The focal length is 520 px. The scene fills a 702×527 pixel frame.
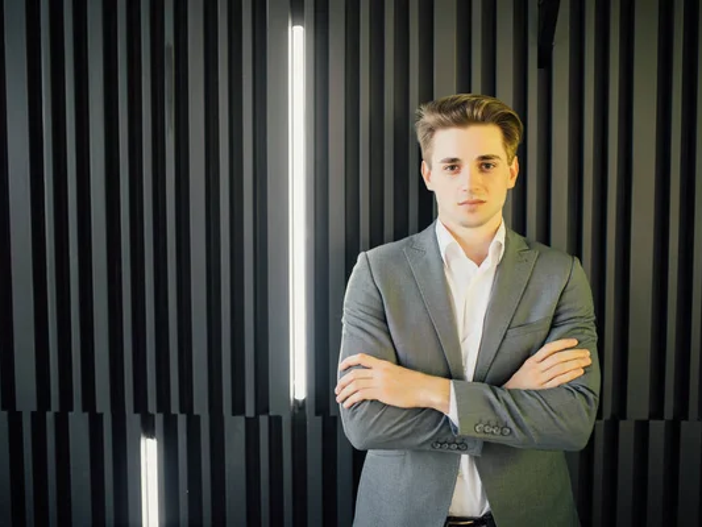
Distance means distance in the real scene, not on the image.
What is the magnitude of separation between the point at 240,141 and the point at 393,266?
94 centimetres

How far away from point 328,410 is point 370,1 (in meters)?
1.71

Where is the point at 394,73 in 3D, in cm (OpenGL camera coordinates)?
(18, 78, -211)

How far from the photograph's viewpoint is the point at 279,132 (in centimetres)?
213

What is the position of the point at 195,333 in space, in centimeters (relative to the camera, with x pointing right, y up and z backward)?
(-66, -30, -221)

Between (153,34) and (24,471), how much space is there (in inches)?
79.1

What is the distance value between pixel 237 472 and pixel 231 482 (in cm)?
5

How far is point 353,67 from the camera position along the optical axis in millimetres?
2129

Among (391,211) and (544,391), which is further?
(391,211)

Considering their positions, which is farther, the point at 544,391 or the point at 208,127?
the point at 208,127

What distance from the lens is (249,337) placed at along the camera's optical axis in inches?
86.3

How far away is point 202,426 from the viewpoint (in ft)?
7.38

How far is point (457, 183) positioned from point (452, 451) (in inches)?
32.0

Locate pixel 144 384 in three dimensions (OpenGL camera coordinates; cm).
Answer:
(-91, -53, -228)

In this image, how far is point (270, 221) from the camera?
2152mm

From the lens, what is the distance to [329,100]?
211cm

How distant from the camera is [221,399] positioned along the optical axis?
225 centimetres

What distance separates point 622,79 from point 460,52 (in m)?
0.66

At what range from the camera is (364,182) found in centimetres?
212

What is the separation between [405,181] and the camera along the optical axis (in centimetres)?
213
